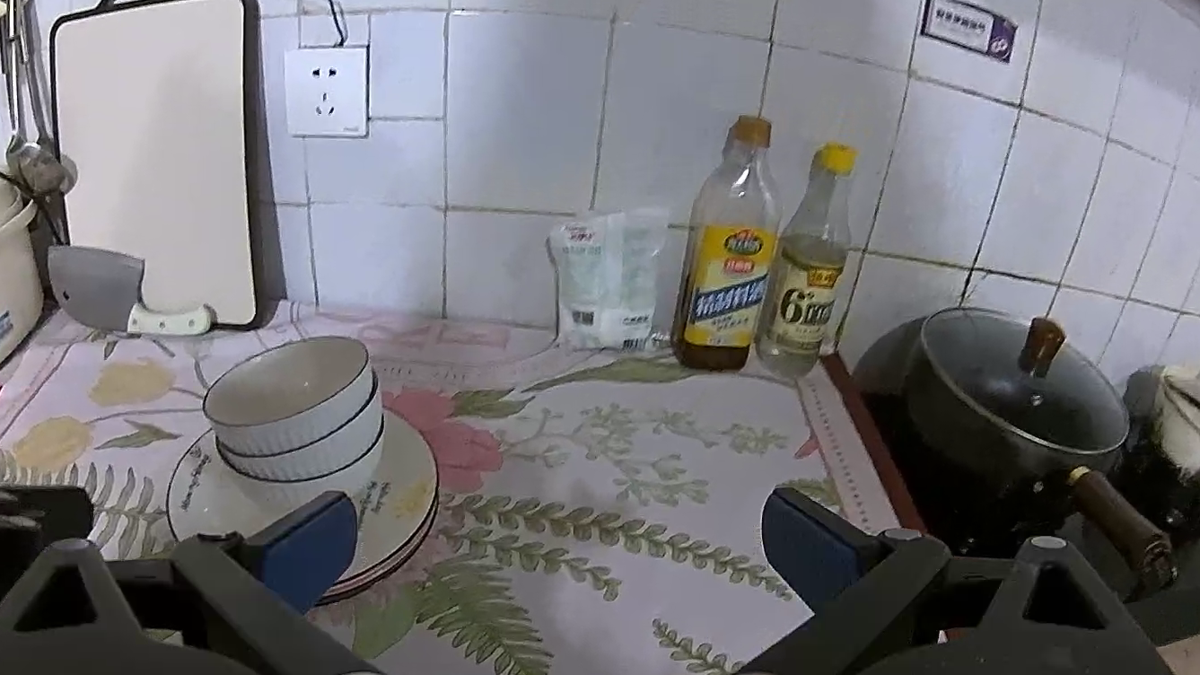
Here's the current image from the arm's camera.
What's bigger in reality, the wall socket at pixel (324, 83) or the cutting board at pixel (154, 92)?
The cutting board.
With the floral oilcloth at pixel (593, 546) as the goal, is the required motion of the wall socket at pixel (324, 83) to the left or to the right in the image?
Right.
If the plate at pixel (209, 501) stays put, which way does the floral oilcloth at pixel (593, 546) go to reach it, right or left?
Left.
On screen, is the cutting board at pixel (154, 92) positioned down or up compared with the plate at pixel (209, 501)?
Up.
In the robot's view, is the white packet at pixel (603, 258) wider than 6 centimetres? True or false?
True.
